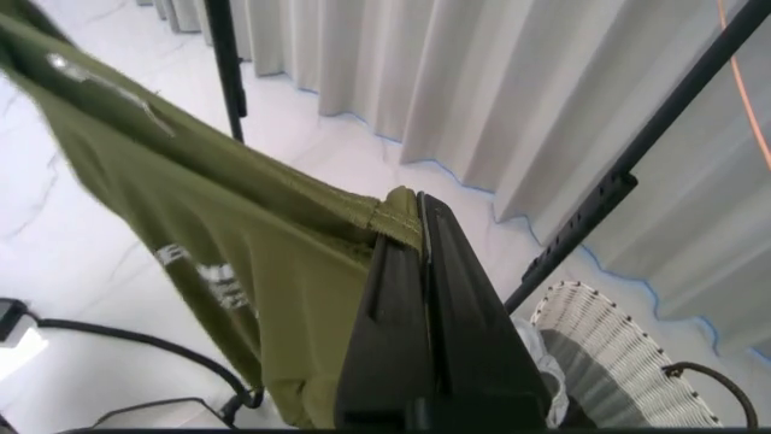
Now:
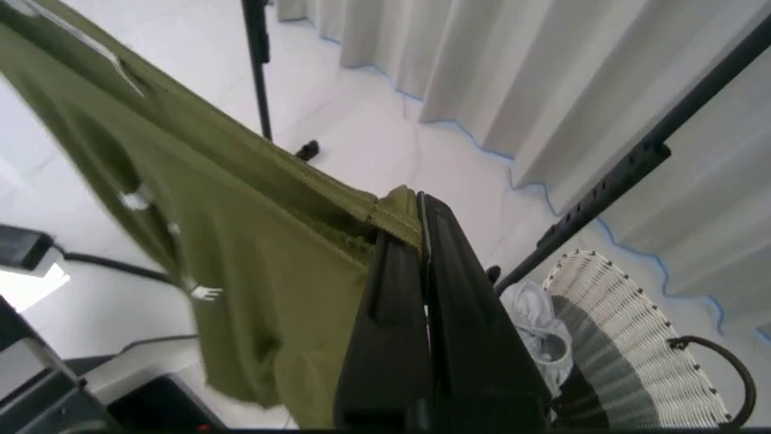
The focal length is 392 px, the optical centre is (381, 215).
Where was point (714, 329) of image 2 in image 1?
[710, 351]
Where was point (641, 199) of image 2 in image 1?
[621, 225]
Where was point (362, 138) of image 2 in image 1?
[343, 182]
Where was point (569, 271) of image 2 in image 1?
[556, 304]
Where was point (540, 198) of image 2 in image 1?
[523, 230]
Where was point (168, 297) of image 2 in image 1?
[150, 359]
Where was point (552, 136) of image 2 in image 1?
[528, 170]
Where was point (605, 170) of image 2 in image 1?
[583, 199]
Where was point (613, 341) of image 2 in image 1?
[609, 373]
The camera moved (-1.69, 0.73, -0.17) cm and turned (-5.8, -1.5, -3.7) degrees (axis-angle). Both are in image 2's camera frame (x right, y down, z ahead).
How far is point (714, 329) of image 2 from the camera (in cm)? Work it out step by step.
Match in image 1: (710, 351)
Lens distortion: too large to triangulate
Depth by eye ≈ 123.2 cm
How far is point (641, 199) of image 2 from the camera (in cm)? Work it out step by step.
Match in image 1: (621, 225)
Lens distortion: small
Corrected for the turn = (621, 225) rotated by (5.8, 1.5, 3.7) degrees = (636, 201)
Shift in x = 636 − 641 = -5 px, too small to triangulate
Depth by eye ≈ 119.1 cm
